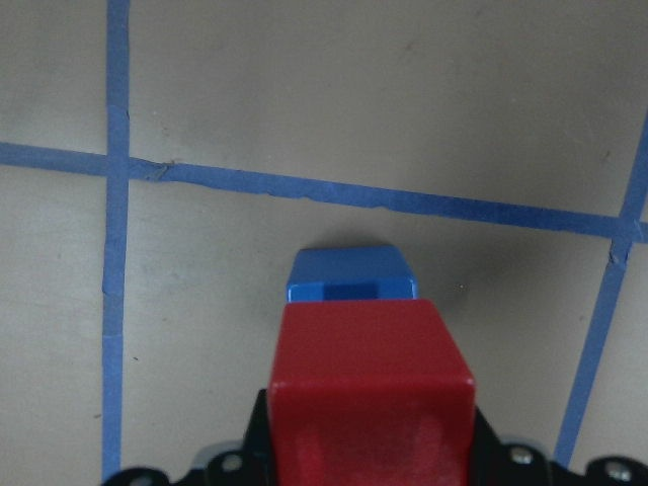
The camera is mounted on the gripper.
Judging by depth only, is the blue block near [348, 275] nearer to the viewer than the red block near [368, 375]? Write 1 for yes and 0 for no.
0
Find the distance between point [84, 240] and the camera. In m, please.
0.223 m
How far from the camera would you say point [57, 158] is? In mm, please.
214 mm
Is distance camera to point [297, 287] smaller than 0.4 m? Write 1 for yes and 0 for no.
1
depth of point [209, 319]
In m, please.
0.232 m
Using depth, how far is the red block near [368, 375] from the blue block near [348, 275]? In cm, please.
6.9 cm
